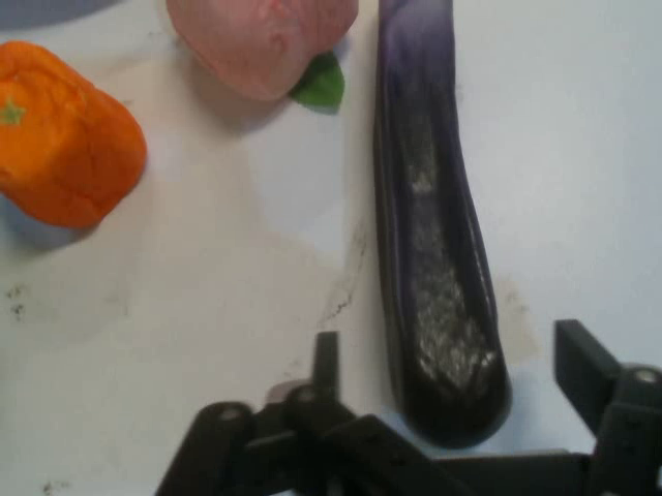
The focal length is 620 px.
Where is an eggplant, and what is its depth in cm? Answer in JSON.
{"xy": [447, 364], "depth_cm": 19.8}
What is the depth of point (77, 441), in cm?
23.4
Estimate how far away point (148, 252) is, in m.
0.251
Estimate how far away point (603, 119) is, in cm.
25.3
